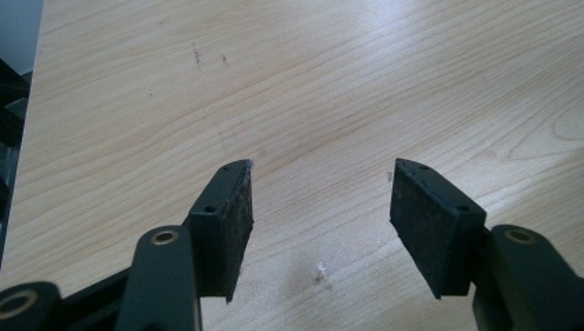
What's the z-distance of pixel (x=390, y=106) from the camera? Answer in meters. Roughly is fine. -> 0.19
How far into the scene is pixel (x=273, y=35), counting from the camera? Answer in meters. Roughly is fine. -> 0.25
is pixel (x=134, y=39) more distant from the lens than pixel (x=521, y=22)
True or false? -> true
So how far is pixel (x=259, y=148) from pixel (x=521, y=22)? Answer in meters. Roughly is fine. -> 0.20
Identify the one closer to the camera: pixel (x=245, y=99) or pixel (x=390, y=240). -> pixel (x=390, y=240)
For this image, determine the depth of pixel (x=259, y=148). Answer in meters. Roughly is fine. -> 0.19
